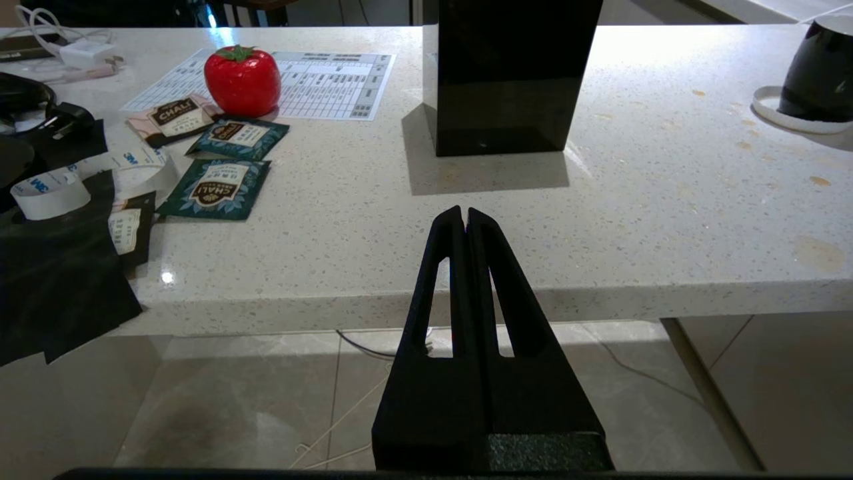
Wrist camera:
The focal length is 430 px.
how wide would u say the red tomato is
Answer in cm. ~7 centimetres
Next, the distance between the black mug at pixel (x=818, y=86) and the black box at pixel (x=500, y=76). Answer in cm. ~37 centimetres
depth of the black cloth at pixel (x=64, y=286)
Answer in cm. ~30 centimetres
